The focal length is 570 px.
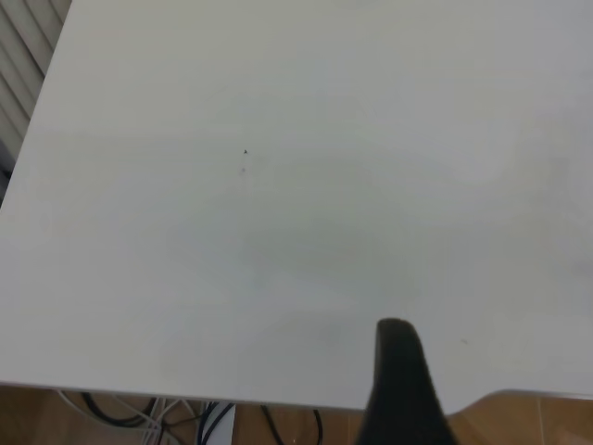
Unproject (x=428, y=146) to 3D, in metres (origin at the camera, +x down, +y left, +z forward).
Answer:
(-0.082, -0.124, 0.561)

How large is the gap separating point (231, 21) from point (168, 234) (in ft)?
0.87

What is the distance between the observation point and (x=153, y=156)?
0.56 metres

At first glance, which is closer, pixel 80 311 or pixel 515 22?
pixel 80 311

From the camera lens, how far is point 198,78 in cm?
60.0

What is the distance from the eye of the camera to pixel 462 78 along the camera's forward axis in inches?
23.56

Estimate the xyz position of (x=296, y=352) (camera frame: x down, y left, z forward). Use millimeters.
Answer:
(103, 5, 472)

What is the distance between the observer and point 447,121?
57.4 centimetres

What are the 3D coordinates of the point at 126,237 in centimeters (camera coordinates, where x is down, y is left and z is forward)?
(0.8, 16.1, 51.9)

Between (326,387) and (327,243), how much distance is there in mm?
128

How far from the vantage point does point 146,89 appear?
0.59 m

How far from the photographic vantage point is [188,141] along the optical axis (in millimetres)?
566

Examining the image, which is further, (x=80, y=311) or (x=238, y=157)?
(x=238, y=157)

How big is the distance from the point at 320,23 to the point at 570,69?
270 mm

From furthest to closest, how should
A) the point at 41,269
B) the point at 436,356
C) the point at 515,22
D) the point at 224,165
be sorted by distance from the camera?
1. the point at 515,22
2. the point at 224,165
3. the point at 41,269
4. the point at 436,356

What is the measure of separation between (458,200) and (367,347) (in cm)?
44.7

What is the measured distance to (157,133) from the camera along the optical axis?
57.0cm

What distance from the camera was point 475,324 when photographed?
1.580 feet

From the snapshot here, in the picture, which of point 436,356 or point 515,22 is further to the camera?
point 515,22

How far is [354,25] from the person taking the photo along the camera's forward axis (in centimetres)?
63.2

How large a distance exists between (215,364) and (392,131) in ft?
0.93

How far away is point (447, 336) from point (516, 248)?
4.20 inches

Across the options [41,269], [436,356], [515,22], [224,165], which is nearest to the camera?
[436,356]
